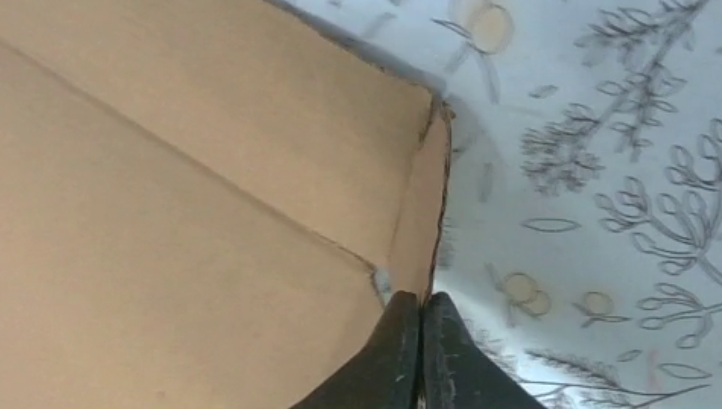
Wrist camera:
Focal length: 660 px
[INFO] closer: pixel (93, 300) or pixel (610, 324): Pixel (610, 324)
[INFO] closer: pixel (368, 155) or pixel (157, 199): Pixel (368, 155)
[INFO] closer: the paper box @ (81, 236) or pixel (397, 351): Pixel (397, 351)
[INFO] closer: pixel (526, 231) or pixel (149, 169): Pixel (526, 231)
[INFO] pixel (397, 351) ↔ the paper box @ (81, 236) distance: 0.175 m
